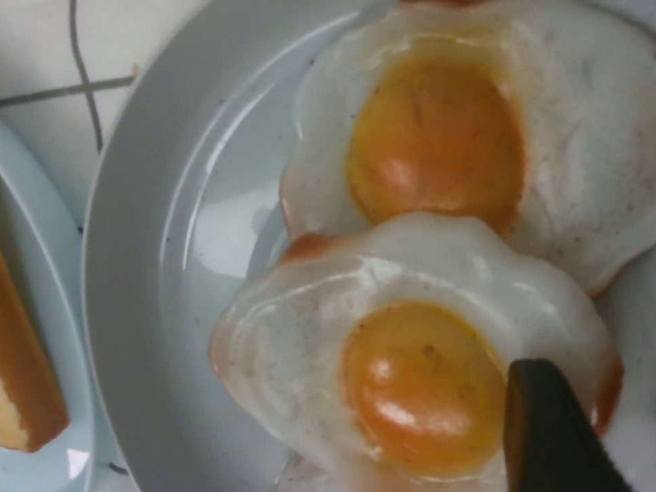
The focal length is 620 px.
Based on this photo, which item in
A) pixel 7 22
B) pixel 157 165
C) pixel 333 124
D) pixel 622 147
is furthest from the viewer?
pixel 7 22

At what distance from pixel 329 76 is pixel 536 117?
0.04m

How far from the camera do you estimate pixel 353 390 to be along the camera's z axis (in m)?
0.14

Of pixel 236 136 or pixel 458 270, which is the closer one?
pixel 458 270

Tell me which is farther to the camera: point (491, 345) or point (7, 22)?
point (7, 22)

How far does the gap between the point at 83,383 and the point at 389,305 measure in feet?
0.41

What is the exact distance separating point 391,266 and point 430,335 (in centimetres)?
1.6

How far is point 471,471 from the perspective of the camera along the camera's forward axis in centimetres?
12.8

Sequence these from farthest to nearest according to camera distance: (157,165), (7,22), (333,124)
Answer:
(7,22) > (157,165) > (333,124)

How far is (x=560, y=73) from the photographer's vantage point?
11.0 cm

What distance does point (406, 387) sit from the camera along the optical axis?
12.5 cm

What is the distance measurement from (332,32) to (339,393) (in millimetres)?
78

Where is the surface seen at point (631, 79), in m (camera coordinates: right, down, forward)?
(0.052, -0.029, 0.105)

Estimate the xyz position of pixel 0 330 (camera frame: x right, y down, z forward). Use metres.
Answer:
(-0.099, 0.026, 0.194)

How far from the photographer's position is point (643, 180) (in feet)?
0.35

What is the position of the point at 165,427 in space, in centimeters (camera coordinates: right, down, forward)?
(-4.6, 5.2, 17.9)

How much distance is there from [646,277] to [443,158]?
45 mm

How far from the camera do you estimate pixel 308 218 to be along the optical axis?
141mm

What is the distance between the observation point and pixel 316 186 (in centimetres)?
13.8

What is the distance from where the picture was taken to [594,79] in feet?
0.35

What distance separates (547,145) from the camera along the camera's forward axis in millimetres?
113

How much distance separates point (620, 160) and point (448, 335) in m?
0.04

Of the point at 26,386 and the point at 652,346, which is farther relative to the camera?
the point at 26,386
